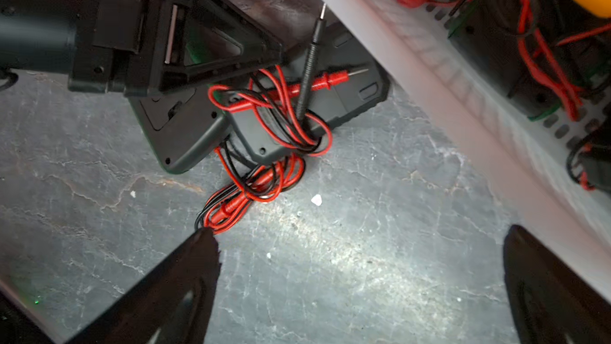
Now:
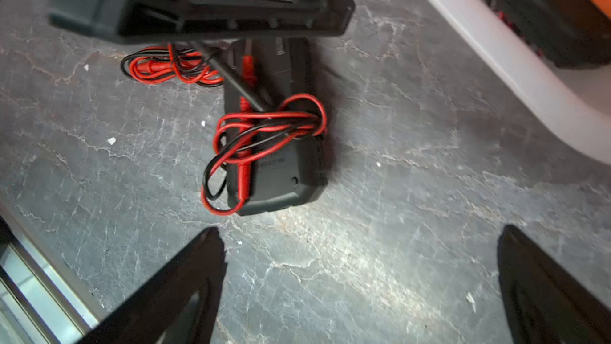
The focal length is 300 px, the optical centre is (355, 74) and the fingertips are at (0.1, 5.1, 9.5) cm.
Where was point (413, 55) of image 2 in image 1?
[483, 187]
